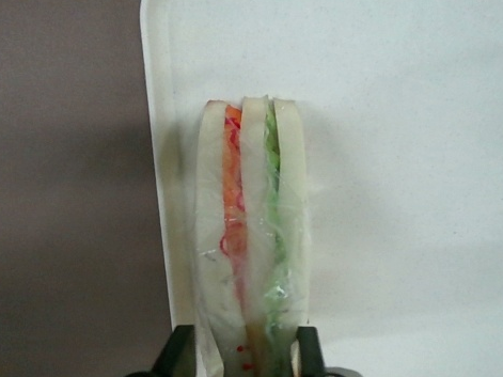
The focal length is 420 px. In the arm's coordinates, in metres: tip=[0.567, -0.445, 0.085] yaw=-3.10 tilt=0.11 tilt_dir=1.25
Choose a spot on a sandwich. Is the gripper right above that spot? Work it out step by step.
Sandwich: pixel (251, 271)
Where the gripper would land: (247, 345)
Error right in the picture: about 0.002 m
Error up in the picture: about 0.033 m
Picture right, in the arm's axes = (cos(yaw), sin(yaw)) = (cos(-3.10), sin(-3.10)) = (-0.999, -0.042)
Picture up, in the arm's axes = (-sin(yaw), cos(yaw)) = (0.042, -0.999)
Move = error right * picture right + error up * picture up = 0.002 * (-0.999, -0.042) + 0.033 * (0.042, -0.999) = (-0.001, -0.033) m
New position = tip + move = (0.567, -0.445) + (-0.001, -0.033) = (0.566, -0.478) m
Length of the move = sqrt((-0.001)^2 + (-0.033)^2) = 0.033 m
Lined up (within 0.02 m)? 0.033 >= 0.02, so no
